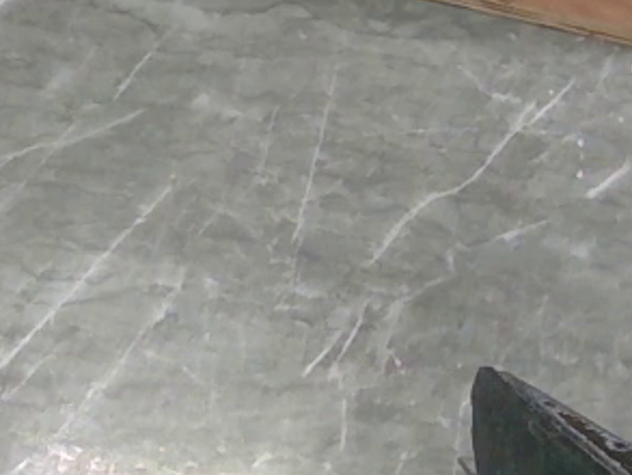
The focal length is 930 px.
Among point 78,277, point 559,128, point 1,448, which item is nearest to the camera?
point 1,448

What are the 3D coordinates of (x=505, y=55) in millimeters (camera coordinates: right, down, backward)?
(87, -84, -445)

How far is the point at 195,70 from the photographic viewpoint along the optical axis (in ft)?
1.422

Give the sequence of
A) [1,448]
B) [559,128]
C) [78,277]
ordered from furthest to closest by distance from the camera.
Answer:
1. [559,128]
2. [78,277]
3. [1,448]

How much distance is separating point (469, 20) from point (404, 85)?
0.155ft

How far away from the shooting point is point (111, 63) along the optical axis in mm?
432

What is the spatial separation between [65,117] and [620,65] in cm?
25.7

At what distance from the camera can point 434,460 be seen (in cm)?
38.0

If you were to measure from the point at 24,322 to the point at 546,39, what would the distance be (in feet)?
0.891

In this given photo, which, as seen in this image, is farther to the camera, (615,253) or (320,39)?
(320,39)

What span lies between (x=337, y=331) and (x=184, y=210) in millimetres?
86

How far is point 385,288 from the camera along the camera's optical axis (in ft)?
1.323

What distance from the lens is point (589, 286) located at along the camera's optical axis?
1.342 ft

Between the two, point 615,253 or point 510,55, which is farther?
point 510,55

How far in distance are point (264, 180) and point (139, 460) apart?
0.438ft

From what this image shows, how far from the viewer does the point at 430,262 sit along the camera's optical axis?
40.9 cm

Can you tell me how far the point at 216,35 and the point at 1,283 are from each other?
6.00 inches

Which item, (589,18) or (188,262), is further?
(589,18)

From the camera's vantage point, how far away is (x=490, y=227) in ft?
1.363

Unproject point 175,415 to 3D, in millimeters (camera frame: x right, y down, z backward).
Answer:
(-58, 74, -379)

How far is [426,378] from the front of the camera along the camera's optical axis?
1.282 feet

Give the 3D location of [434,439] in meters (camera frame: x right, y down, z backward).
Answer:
(0.048, 0.083, -0.382)

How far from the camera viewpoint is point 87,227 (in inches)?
15.91
